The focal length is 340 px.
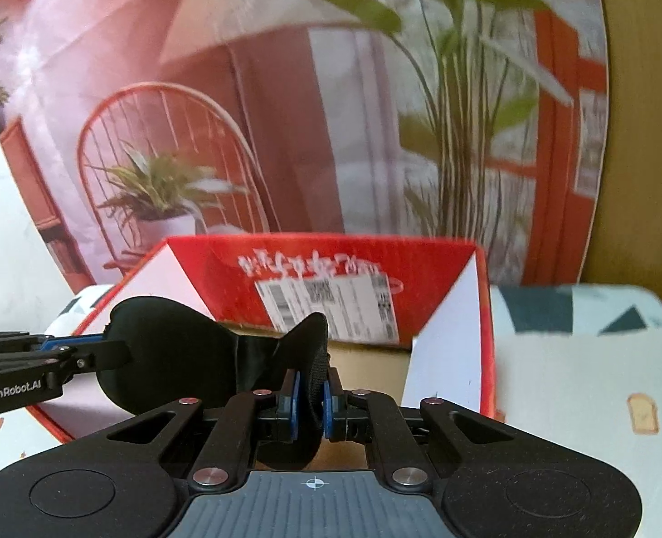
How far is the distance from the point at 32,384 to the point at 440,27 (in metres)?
0.481

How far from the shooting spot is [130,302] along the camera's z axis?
0.210m

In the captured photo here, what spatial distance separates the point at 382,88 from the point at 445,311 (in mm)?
282

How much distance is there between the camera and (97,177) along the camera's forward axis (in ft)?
1.743

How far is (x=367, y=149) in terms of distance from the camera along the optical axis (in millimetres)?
427

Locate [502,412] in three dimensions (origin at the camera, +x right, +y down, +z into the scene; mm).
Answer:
(150, 120, 248)

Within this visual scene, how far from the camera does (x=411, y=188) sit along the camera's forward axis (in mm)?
445

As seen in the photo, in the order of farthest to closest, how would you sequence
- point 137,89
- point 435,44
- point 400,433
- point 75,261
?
point 75,261 → point 137,89 → point 435,44 → point 400,433

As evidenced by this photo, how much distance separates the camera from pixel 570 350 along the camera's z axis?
279 millimetres

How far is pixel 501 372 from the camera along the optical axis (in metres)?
0.281

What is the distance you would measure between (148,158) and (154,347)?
0.416 metres

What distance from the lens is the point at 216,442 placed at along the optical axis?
0.207 feet

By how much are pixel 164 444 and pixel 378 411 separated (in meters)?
0.054

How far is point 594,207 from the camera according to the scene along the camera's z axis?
0.367 metres

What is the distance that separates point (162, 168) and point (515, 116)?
20.83 inches

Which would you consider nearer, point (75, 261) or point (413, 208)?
point (413, 208)

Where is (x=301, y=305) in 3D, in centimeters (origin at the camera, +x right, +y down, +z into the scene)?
(-2.8, 3.5, 32.1)

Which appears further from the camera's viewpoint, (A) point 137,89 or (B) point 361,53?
(A) point 137,89

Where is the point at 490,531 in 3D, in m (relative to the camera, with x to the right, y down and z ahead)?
(0.026, 0.040, 0.036)

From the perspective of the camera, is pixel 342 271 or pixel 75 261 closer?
pixel 342 271

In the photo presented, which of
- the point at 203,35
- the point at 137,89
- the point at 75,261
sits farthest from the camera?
the point at 75,261

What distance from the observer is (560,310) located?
32.9 cm

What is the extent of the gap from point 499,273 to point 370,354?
279 mm
